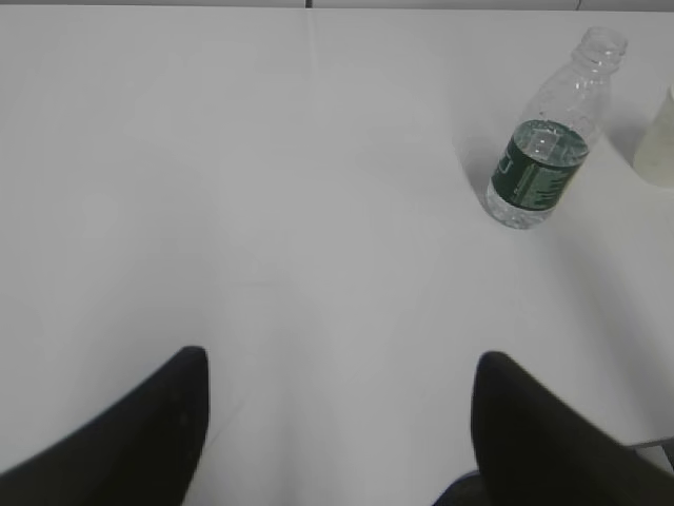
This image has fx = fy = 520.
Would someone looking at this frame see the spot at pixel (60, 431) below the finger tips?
Yes.
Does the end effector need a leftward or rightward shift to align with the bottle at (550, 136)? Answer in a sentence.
To line up with the bottle at (550, 136), the gripper must shift right.
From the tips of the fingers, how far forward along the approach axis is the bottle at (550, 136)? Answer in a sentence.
The axial distance from the jaws to the bottle at (550, 136) is 31 centimetres.
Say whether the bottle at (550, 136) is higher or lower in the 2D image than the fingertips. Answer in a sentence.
In the 2D image, the bottle at (550, 136) appears higher than the fingertips.
